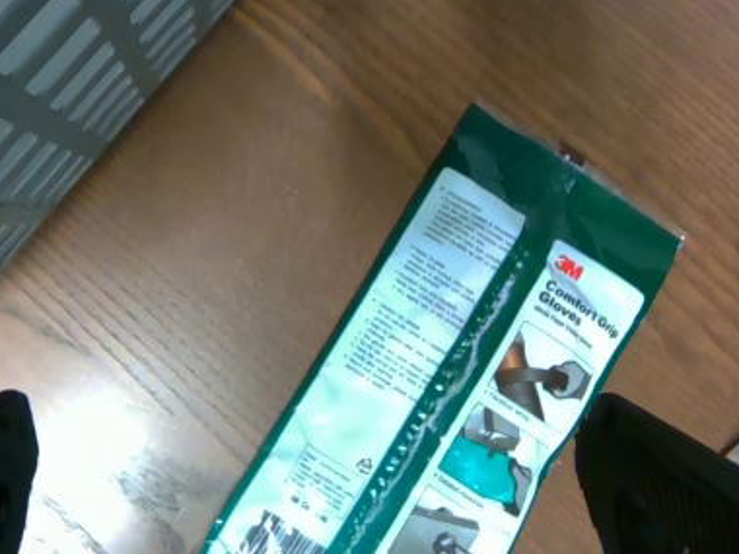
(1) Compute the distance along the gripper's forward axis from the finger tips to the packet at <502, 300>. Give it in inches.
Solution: 8.0
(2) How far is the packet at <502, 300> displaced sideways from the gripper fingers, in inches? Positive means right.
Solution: 4.1
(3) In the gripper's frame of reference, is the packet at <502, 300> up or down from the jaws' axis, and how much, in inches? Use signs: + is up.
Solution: -4.6
